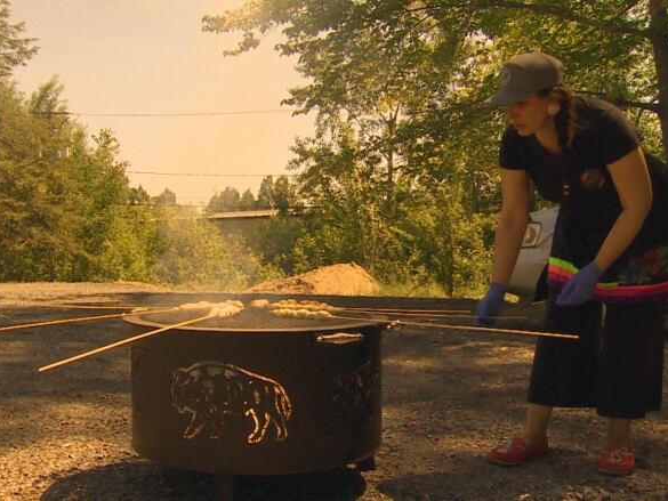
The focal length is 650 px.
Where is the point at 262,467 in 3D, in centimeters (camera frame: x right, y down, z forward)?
(-27, 80, 239)

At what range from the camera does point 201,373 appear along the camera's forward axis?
242 cm

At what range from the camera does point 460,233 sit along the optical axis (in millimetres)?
24458

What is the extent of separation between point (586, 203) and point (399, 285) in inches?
639

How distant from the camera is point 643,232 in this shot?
2.79m

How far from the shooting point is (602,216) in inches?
110

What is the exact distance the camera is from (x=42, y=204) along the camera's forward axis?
92.5ft

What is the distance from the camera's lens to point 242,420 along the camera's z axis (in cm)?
239

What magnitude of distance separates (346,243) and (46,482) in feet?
99.7

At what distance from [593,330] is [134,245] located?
42506 mm

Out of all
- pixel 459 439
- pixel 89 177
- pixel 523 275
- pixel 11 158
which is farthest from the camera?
pixel 89 177

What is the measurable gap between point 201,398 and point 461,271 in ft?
79.1

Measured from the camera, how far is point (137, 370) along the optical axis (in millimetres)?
2637

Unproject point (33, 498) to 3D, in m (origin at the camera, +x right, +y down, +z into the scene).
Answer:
(-1.25, 1.03, 2.63)

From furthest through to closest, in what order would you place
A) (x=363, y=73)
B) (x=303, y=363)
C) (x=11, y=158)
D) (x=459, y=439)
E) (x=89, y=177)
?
(x=89, y=177)
(x=11, y=158)
(x=363, y=73)
(x=459, y=439)
(x=303, y=363)

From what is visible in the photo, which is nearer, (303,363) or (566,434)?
(303,363)

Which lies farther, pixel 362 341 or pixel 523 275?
pixel 523 275

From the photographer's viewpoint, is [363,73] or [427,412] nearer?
[427,412]

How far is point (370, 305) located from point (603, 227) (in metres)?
7.96

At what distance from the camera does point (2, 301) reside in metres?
11.0

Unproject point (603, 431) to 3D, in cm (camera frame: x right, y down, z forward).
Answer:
(149, 101, 371)

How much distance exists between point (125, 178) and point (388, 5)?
109ft

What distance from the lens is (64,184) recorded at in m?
30.0
